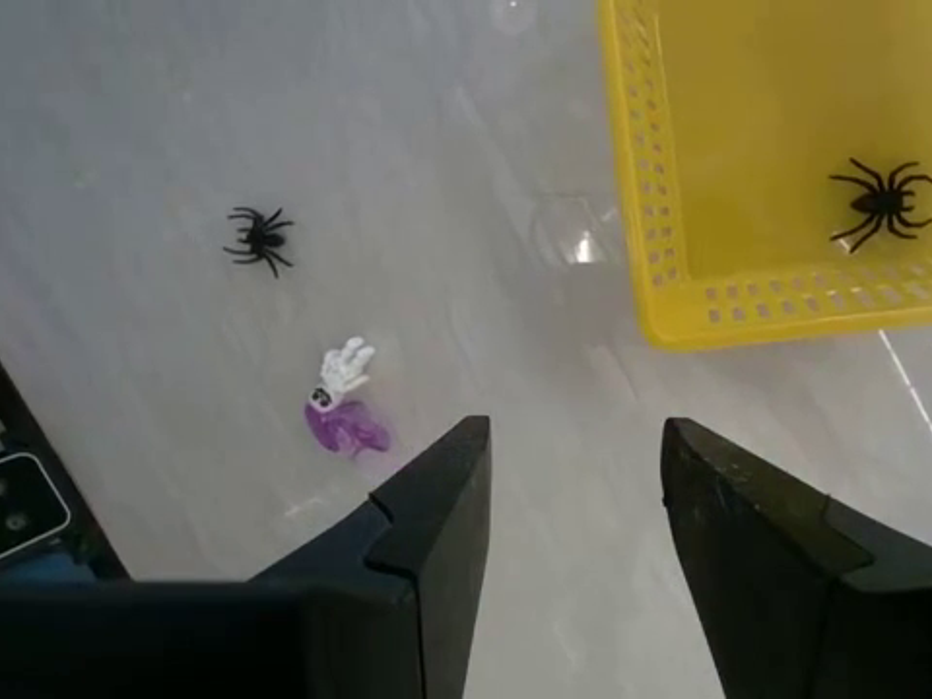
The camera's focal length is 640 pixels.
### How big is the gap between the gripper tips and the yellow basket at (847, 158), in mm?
158 mm

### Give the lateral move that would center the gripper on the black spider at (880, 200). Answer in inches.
4.0 in to the right

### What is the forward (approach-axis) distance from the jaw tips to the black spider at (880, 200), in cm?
11.4 cm

